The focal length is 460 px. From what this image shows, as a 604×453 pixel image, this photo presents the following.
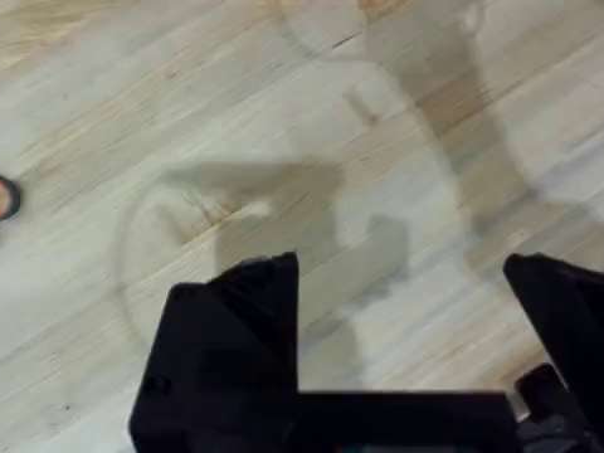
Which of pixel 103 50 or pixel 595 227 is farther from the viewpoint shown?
pixel 595 227

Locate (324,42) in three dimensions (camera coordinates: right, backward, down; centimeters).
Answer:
(2.2, -47.1, -18.8)

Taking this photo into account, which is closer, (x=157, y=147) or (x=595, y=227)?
(x=157, y=147)

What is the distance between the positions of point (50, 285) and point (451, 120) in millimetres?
439

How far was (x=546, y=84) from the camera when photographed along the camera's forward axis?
501 millimetres

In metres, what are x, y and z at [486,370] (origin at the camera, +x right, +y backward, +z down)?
(0.200, -0.499, 0.157)

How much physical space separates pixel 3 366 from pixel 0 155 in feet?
0.667

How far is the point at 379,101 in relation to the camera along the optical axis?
479mm

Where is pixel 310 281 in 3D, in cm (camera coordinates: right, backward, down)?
(0.8, -47.3, 5.7)

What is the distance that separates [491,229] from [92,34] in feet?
1.483

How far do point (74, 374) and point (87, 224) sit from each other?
5.81 inches

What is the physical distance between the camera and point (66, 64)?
1.447 ft

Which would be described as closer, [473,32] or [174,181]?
[174,181]

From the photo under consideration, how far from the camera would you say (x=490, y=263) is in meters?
0.497

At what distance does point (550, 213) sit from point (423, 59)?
21.7 centimetres

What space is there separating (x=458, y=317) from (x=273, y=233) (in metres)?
0.219

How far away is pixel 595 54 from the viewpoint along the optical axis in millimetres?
508

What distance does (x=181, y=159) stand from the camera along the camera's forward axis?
17.94 inches

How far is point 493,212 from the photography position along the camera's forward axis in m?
0.496

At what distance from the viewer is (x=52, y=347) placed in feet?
1.456

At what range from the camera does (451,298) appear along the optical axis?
1.615ft
